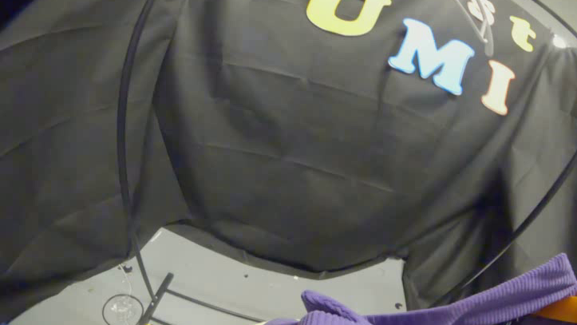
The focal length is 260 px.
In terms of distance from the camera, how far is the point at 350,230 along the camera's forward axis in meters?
1.06

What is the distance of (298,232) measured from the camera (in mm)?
1067

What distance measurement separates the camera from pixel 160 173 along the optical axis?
38.15 inches

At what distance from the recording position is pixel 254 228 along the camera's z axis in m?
1.06

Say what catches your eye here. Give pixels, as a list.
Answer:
- purple ribbed garment [474,319]

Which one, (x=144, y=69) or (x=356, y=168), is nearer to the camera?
(x=144, y=69)

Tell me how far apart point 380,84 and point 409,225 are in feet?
2.57

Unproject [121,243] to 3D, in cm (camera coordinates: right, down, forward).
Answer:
(-71.2, 34.2, 85.0)

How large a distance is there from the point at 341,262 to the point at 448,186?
2.246 ft

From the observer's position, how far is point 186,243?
102.3 cm

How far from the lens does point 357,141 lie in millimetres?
966

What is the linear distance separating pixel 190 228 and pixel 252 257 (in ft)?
1.10

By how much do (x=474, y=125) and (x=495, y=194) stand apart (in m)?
0.41

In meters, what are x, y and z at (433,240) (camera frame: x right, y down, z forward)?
(0.812, 0.469, 1.188)

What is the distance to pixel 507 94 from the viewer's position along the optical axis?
2.821 feet

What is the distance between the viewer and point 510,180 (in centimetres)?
84.2
